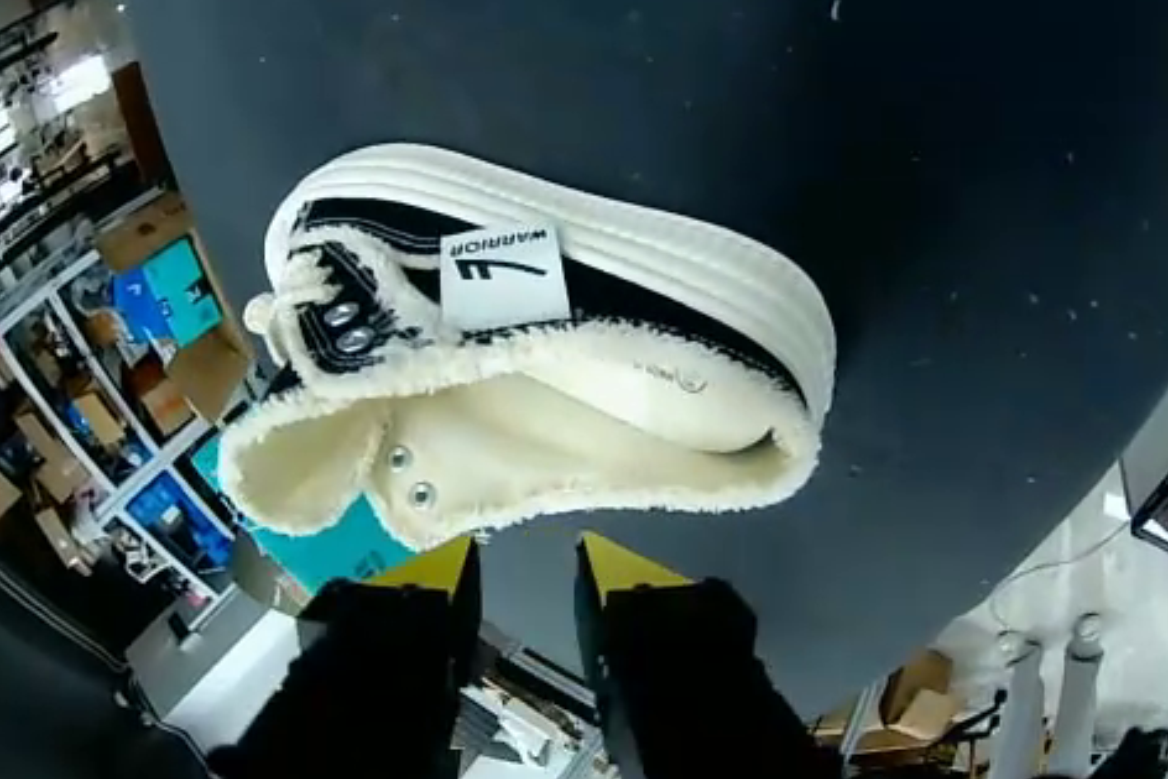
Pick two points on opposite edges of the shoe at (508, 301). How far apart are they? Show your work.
Actual span: about 12.9 cm
Edges: (484, 160), (546, 516)
Span in pixels = sqrt((546 - 484)^2 + (516 - 160)^2) = 361 px
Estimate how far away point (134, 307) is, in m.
1.286
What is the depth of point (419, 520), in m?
0.180
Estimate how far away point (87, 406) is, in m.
1.886
